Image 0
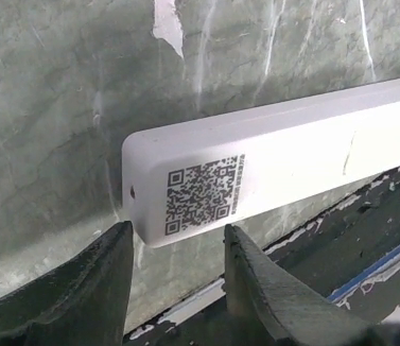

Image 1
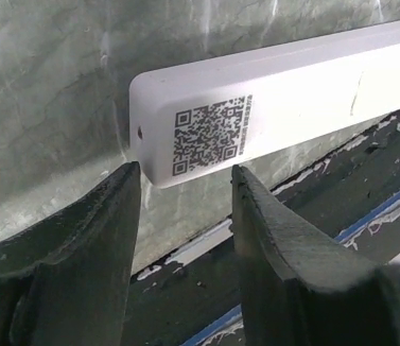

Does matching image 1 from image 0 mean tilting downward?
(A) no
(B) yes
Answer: B
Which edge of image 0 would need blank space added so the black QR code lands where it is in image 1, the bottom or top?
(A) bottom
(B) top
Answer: A
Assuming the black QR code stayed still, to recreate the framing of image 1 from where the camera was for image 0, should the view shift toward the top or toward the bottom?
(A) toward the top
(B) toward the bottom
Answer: B
